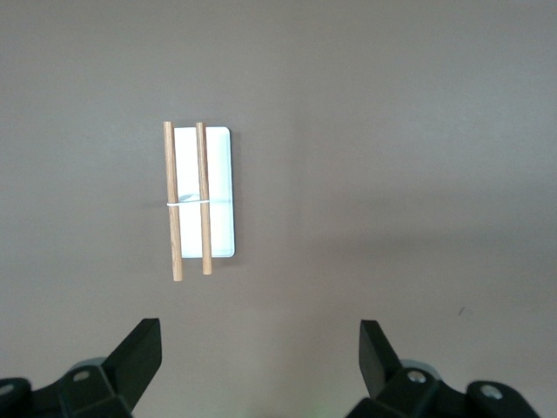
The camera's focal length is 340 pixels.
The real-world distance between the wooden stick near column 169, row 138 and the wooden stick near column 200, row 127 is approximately 2.4 inches.
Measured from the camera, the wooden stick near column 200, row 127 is 20.8 inches away.
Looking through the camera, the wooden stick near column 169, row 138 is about 19.2 inches away.
